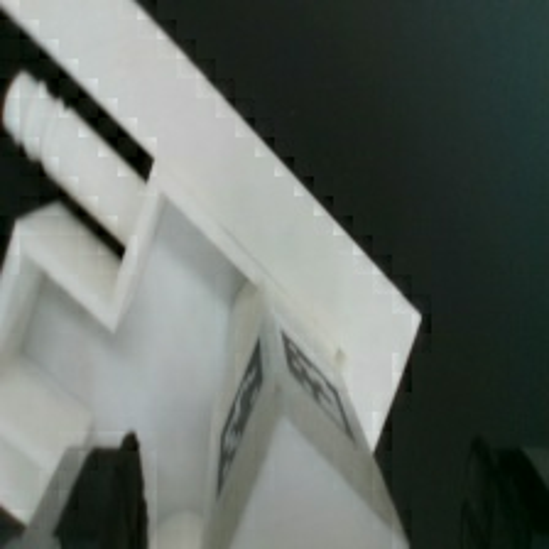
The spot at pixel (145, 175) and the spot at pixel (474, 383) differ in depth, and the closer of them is the spot at pixel (145, 175).
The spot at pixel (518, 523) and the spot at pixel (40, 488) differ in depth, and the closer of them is the spot at pixel (518, 523).
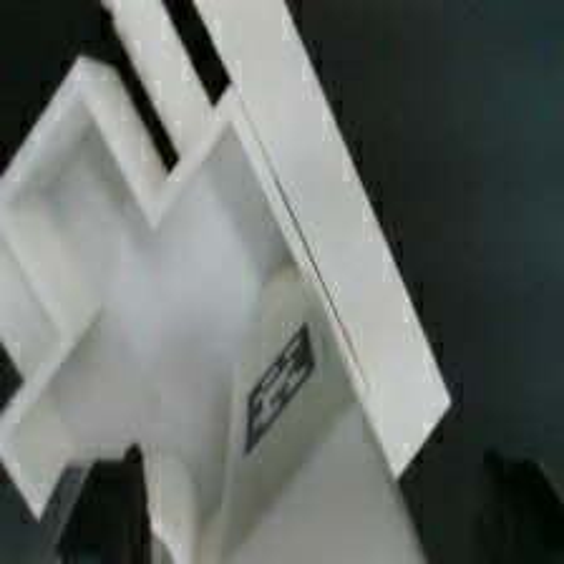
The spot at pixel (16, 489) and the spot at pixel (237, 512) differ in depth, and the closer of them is the spot at pixel (237, 512).
